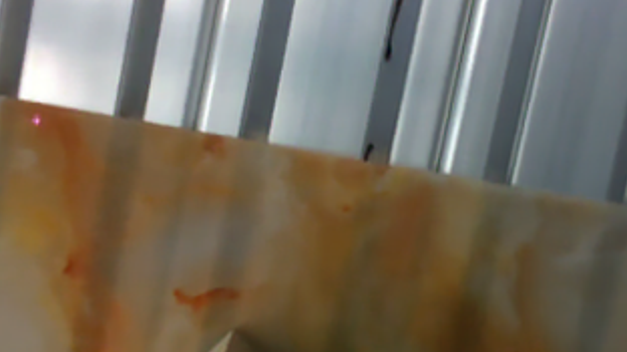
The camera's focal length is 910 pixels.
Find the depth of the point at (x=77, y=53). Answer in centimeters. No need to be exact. 29 cm
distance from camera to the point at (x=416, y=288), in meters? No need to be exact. 0.29 m
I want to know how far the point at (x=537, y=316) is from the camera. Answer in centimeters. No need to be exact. 29 cm
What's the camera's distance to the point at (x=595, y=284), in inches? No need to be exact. 11 in
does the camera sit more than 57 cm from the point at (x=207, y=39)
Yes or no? no
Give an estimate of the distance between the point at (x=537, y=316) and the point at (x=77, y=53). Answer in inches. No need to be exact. 7 in
